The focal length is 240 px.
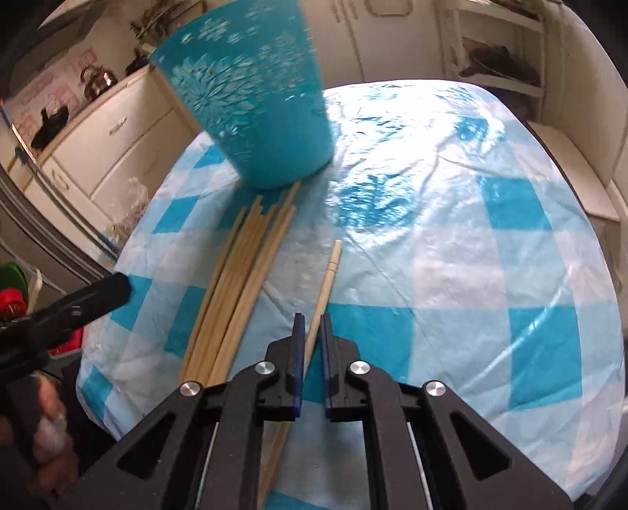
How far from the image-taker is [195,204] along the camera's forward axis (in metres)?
0.249

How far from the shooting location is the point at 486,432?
0.140ft

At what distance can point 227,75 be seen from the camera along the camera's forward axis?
0.392 feet

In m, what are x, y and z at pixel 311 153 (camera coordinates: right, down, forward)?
(-0.003, -0.096, 0.197)

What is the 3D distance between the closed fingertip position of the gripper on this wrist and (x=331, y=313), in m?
0.016

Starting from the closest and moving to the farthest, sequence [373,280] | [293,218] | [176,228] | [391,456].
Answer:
[391,456], [373,280], [293,218], [176,228]

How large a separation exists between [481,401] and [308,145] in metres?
0.220

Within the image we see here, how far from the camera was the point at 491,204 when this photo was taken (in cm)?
14.3

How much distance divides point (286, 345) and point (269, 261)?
84mm

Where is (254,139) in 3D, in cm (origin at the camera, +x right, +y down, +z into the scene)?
(-4.7, -9.8, 17.0)

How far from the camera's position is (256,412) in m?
0.060

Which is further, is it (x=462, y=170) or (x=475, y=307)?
(x=462, y=170)

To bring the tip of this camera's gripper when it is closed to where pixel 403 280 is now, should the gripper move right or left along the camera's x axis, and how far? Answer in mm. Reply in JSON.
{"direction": "right", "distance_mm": 52}

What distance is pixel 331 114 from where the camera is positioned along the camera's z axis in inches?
10.84

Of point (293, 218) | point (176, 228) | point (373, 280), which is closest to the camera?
point (373, 280)

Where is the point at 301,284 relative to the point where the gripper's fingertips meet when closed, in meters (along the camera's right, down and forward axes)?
(-0.009, -0.023, 0.027)

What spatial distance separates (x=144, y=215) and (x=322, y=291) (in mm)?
298

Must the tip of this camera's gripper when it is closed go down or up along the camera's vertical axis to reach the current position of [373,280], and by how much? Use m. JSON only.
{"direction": "up", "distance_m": 0.026}

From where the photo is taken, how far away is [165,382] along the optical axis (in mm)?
143

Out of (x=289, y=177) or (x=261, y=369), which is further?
(x=289, y=177)

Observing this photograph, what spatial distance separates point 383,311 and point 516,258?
0.098 m

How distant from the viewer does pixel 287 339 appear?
0.102 meters

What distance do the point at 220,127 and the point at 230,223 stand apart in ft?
0.288

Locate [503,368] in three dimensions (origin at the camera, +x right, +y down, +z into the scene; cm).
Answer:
(10.0, 5.5, 8.8)

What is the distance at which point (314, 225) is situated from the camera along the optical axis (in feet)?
0.593

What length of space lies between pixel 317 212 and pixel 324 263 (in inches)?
1.90
